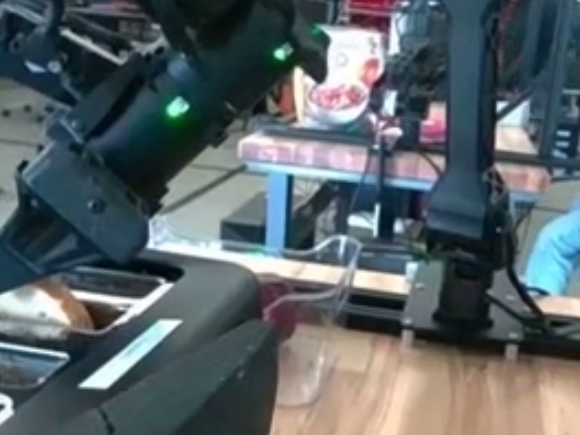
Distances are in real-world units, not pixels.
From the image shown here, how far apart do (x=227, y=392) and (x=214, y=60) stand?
29.2cm

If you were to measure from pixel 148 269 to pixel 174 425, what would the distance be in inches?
15.48

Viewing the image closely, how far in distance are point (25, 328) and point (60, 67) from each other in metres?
0.131

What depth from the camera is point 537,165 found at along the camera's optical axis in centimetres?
181.9

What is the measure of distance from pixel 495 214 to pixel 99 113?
43.4 cm

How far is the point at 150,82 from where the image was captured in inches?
14.36

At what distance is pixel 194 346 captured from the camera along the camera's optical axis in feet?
1.146

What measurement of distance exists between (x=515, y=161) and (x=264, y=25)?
1600 mm

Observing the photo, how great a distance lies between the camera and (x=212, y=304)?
0.392m

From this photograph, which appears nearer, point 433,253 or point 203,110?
point 203,110

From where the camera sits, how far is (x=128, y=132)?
1.195 ft

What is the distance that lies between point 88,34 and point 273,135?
1.608 m

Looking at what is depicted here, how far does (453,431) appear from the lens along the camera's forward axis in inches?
22.58

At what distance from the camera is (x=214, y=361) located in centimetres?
9.0

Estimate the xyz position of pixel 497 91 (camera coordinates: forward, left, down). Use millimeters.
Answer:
(618, -186, -113)

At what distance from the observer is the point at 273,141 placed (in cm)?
191.9

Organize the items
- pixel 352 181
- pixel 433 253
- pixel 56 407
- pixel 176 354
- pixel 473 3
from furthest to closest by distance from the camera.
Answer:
pixel 352 181 > pixel 433 253 > pixel 473 3 > pixel 176 354 > pixel 56 407

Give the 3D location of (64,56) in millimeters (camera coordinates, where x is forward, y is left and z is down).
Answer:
(355, 102, -75)

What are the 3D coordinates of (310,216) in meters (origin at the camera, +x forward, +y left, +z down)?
(2.209, -0.072, -0.003)

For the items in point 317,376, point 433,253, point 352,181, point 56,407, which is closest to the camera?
point 56,407

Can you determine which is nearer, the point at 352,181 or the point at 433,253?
the point at 433,253

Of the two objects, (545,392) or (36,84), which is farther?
(545,392)

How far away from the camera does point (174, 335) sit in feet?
1.166
